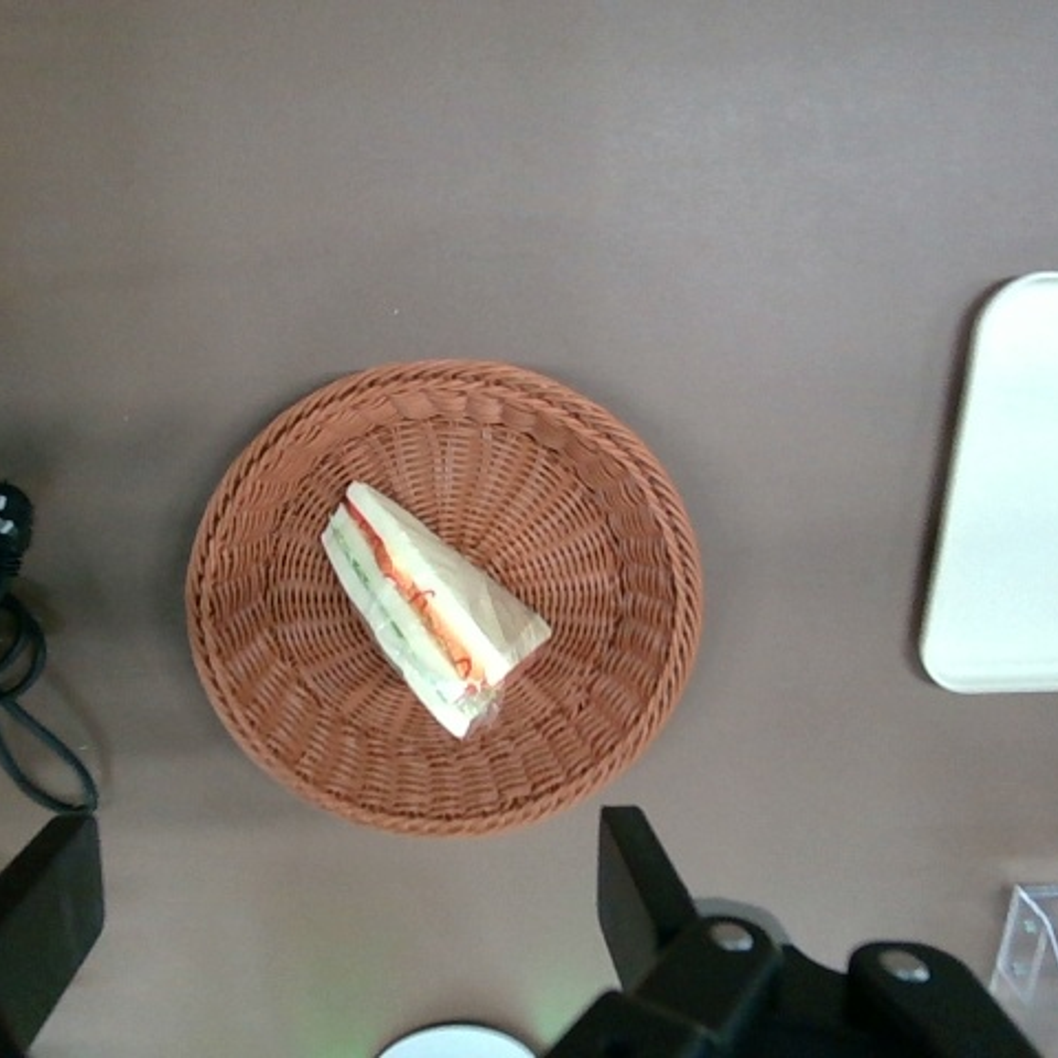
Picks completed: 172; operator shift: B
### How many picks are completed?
172 picks

### Quick check: width of the basket at (261,664)? Write numbers in words.
Twelve inches.

### In this picture, how far from the camera is the basket at (261,664)? Write numbers in words.
Twenty-one inches.

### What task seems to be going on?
Picking or placing a sandwich

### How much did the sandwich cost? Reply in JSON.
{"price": null, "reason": "can't tell from the photo"}

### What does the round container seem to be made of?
It seems to be made of woven wicker.

